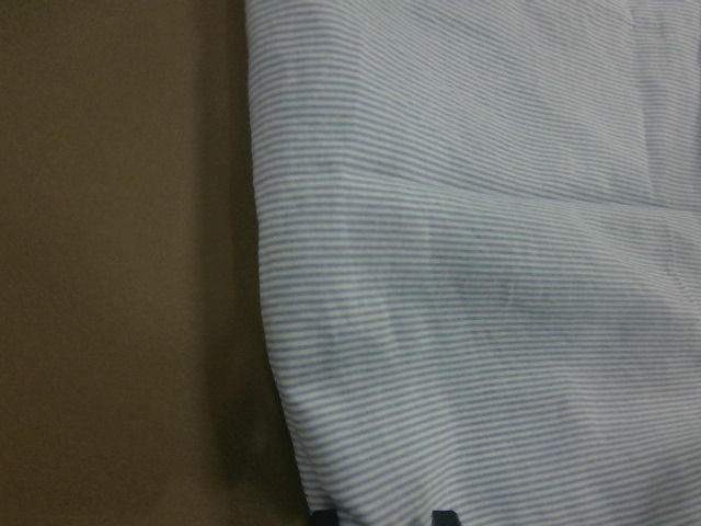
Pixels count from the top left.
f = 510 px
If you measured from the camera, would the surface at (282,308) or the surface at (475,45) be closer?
the surface at (282,308)
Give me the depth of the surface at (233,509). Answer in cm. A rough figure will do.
approx. 15 cm
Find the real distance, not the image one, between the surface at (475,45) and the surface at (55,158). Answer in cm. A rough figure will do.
approx. 17 cm
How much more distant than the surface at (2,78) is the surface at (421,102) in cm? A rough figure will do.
approx. 5 cm
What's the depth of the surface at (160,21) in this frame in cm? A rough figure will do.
approx. 16 cm
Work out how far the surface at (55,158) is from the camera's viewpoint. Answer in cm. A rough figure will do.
approx. 14 cm
